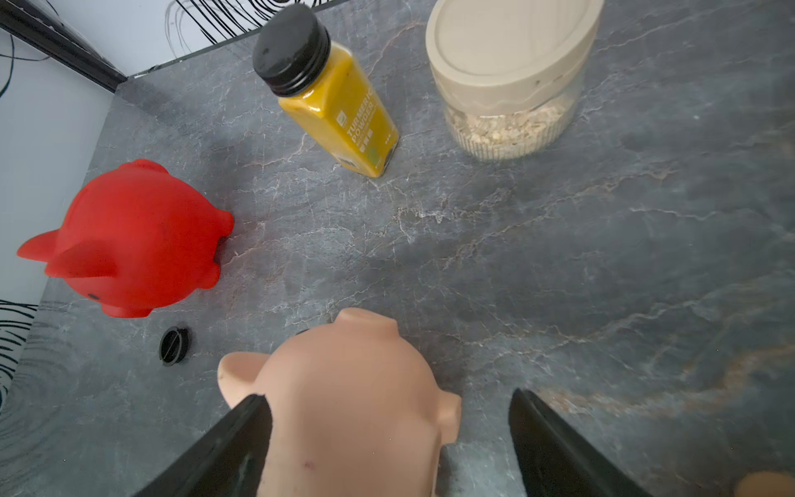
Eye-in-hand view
The distance from the camera to the red piggy bank at (131, 249) is 209mm.
Aiming the tool tip at the peach-tan piggy bank at (365, 418) without moving forward requires 10mm to the left and 15mm down.
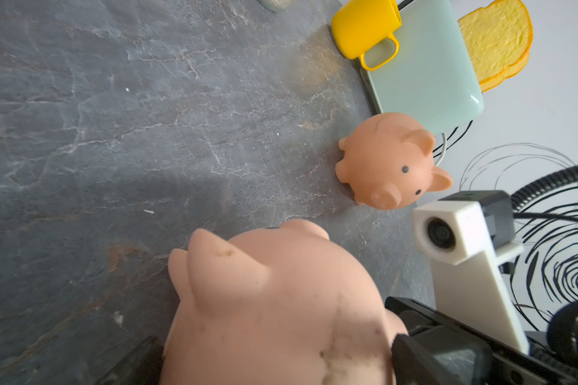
The distance from the camera to the peach-tan piggy bank at (390, 171) is 265mm.
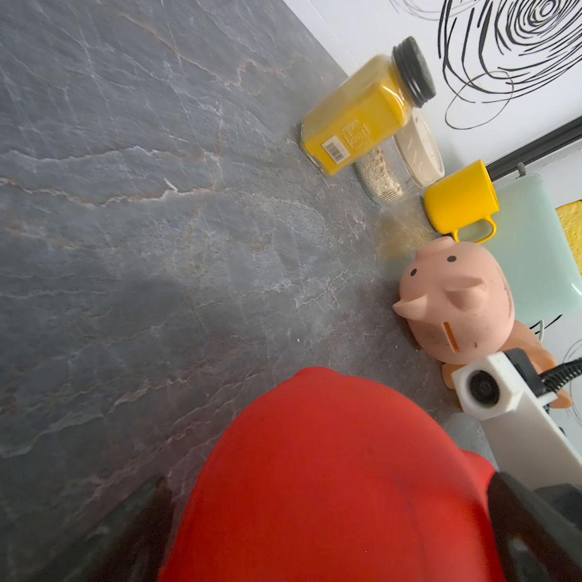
The distance from the camera to the pale pink piggy bank at (454, 306) is 284mm.
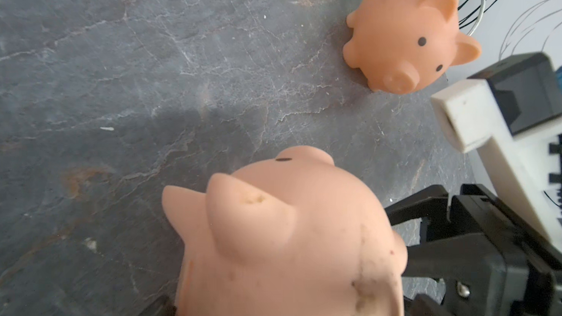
The distance from the camera to the peach-tan piggy bank at (407, 43) is 233mm.
